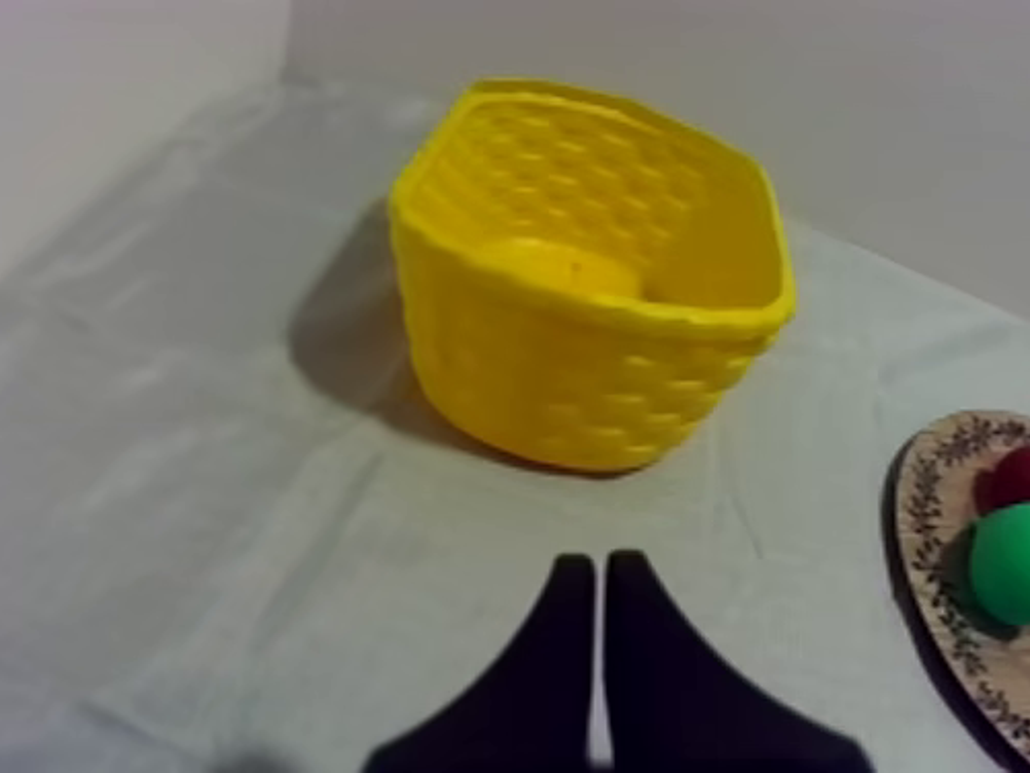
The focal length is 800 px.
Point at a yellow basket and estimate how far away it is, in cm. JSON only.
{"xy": [593, 255], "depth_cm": 53.8}
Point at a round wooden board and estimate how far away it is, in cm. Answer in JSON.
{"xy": [1020, 673], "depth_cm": 34.4}
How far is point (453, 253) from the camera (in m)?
0.305
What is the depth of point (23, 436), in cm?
31.6
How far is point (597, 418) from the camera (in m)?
0.352
